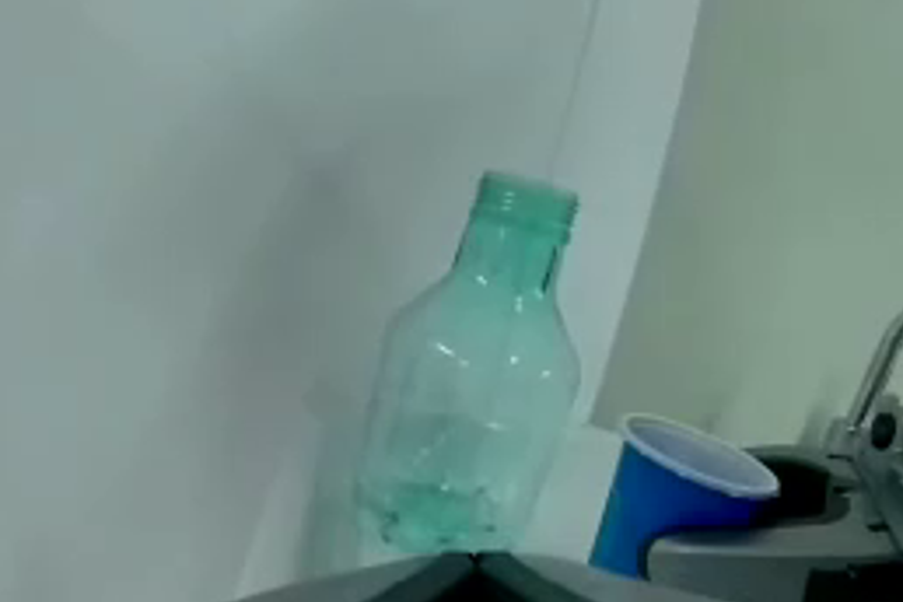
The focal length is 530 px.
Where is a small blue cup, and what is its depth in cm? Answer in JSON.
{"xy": [684, 477], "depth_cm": 19.1}
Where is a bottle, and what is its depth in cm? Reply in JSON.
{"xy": [481, 365], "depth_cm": 29.7}
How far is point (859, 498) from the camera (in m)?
0.184
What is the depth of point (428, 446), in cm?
29.6
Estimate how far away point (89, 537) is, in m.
0.457
